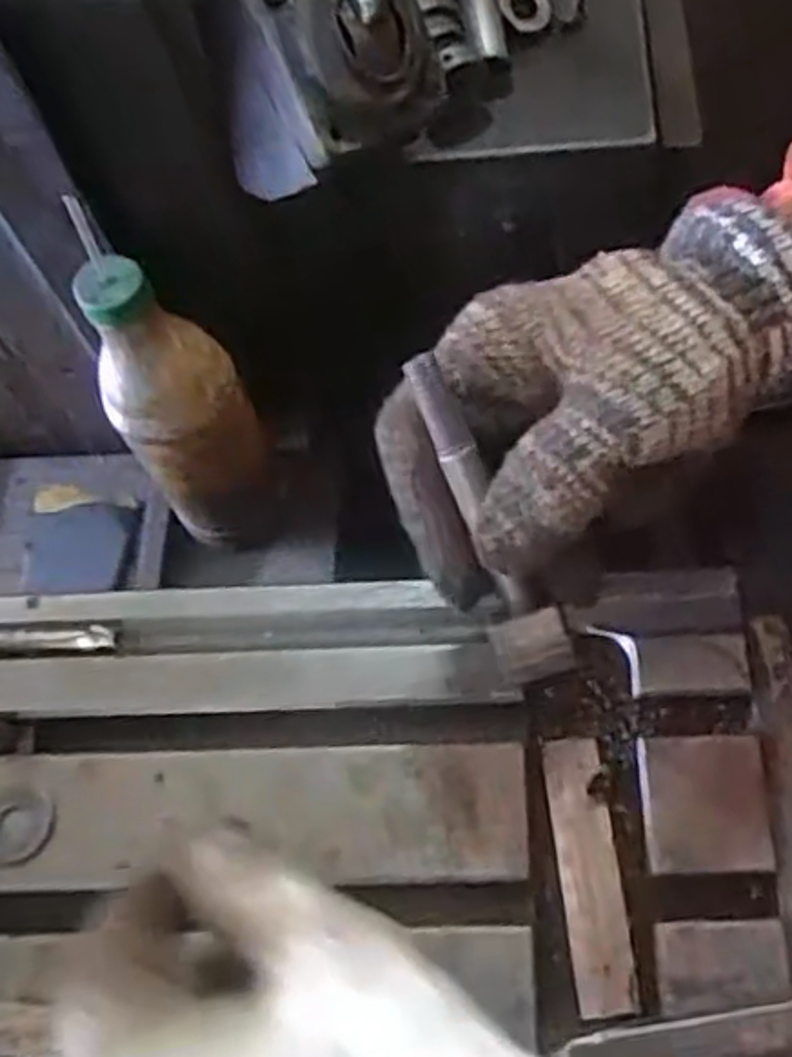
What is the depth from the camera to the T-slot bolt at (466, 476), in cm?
32.6
